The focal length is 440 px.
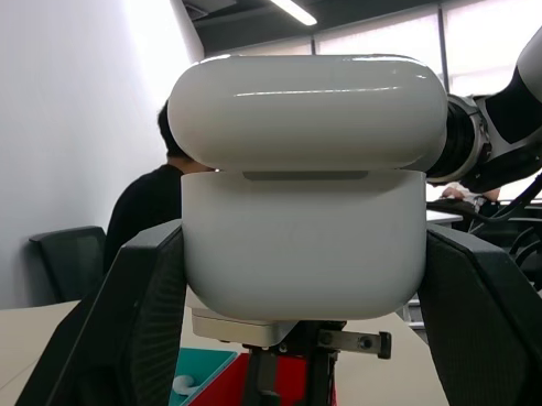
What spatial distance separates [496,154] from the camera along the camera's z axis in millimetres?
341

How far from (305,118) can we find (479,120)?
0.308m

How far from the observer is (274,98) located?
74 millimetres

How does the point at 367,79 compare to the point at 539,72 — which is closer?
the point at 367,79

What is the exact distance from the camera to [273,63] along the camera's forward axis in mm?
77

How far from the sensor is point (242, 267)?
0.087 metres

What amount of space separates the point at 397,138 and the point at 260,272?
37 millimetres

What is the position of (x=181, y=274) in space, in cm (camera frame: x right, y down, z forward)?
(-1.9, 1.5, 9.0)

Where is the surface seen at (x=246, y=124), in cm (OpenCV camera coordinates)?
(-0.4, -1.4, 7.5)

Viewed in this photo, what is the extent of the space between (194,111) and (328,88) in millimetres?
24

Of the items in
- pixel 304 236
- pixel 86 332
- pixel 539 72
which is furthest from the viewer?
pixel 539 72

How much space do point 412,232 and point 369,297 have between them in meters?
0.015

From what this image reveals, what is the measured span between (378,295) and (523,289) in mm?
26

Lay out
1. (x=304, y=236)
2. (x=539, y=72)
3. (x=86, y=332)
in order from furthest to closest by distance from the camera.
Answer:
1. (x=539, y=72)
2. (x=304, y=236)
3. (x=86, y=332)

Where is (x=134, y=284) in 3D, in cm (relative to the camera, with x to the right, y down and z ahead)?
(-2.2, 1.3, 6.9)

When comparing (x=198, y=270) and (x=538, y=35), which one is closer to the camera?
(x=198, y=270)

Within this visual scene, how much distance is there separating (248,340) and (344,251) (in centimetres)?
11.1

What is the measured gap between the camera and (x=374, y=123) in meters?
0.073

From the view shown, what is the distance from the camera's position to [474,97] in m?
0.355

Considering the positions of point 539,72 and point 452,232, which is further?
point 539,72

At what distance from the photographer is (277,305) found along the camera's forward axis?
0.286 feet

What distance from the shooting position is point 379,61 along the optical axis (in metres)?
0.076

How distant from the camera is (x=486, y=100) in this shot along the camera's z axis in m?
0.343
